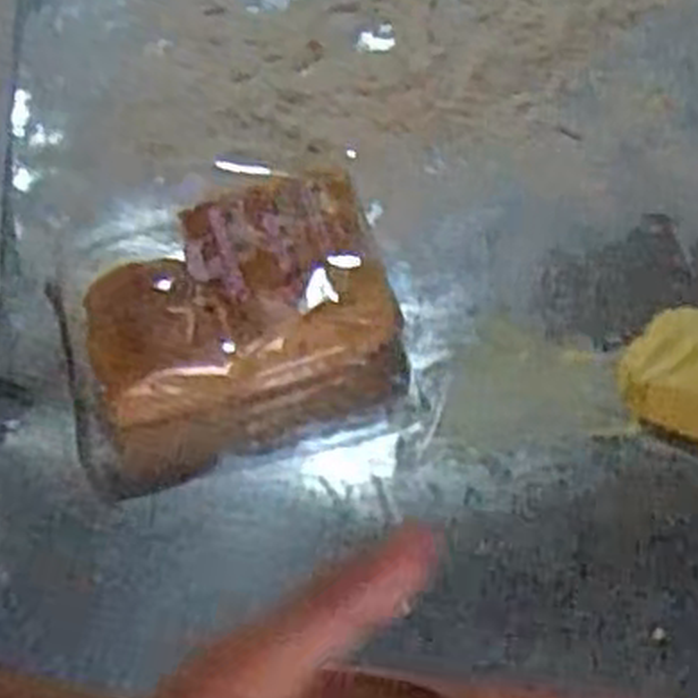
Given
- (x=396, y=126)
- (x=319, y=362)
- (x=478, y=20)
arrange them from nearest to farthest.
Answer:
(x=319, y=362), (x=396, y=126), (x=478, y=20)

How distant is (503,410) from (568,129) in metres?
0.27

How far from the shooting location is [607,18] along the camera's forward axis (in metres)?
0.87

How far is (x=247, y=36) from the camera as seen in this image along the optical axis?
0.89 m

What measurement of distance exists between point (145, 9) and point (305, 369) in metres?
0.45

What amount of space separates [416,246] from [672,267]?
0.573 ft

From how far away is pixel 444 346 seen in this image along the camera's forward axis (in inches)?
25.55

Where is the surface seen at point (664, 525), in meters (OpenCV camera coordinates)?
(0.173, 0.097, 0.563)

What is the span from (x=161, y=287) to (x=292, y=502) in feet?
0.48

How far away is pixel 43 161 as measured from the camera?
78.8 cm

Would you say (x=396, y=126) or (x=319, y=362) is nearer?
(x=319, y=362)

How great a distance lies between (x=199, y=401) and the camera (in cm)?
61.9

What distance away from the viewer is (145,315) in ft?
2.05

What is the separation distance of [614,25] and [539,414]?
42.7cm

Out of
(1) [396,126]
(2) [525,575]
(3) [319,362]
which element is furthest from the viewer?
(1) [396,126]

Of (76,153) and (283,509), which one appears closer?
(283,509)

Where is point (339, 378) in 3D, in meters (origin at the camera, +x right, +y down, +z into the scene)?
(-0.004, 0.017, 0.643)

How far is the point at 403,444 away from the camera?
1.992 feet

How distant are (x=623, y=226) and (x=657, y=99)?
153mm

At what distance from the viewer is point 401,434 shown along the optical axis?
2.005ft

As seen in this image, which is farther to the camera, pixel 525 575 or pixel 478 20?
pixel 478 20

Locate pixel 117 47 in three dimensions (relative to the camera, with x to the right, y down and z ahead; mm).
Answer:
(-188, -250, 882)

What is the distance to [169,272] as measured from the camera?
63.0 centimetres
